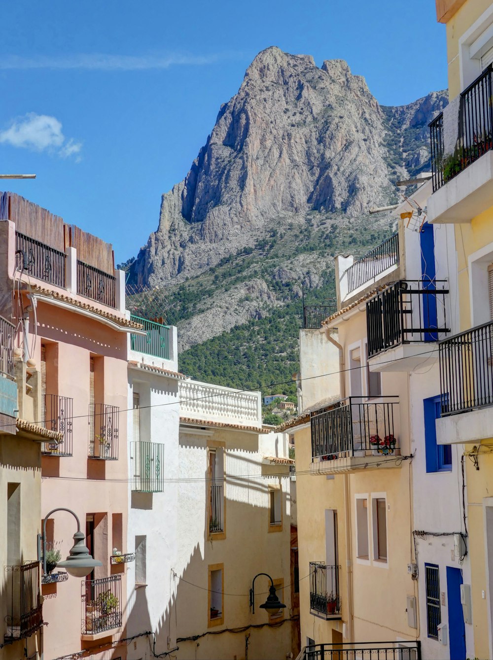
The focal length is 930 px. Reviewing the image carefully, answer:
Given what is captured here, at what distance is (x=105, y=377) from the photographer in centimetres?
2202

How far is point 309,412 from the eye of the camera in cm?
2362

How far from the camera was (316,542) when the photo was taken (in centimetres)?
2527

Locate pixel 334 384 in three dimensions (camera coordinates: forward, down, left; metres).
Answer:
(28.59, 1.68, -2.71)

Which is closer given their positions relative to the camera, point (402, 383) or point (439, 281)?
point (439, 281)

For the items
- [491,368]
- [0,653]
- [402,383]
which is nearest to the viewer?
[491,368]

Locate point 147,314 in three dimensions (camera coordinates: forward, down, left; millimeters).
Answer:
(26047, -426, 2757)

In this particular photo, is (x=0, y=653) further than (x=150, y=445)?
No

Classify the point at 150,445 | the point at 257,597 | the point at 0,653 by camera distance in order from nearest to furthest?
the point at 0,653
the point at 150,445
the point at 257,597

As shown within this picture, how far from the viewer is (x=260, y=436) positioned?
31.4 meters

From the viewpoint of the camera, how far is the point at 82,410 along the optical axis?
68.3ft

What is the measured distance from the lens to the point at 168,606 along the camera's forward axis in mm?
24953

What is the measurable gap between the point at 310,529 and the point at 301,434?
2.85 meters

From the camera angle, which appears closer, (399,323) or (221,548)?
(399,323)

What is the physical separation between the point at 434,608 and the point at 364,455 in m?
3.36

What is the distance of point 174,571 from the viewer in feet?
83.5

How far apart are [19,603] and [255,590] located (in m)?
15.9

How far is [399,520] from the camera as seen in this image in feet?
61.5

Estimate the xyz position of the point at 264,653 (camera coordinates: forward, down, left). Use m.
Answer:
(29.89, 10.35, -0.59)

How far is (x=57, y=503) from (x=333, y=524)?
25.8ft

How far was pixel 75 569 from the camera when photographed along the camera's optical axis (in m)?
15.8

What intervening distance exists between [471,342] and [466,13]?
489cm

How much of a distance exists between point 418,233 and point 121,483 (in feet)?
32.7
